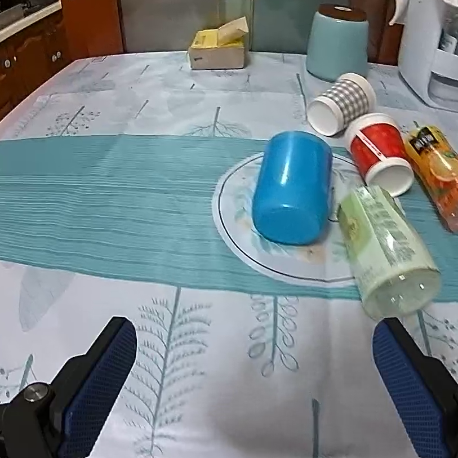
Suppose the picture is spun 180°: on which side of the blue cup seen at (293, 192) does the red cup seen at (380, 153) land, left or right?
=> Left
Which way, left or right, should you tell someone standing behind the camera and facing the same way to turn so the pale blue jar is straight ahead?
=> Right
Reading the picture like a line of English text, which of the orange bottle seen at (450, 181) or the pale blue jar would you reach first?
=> The pale blue jar
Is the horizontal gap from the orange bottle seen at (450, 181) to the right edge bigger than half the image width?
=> No
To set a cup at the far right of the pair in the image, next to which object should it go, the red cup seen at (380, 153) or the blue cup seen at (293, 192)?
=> The red cup
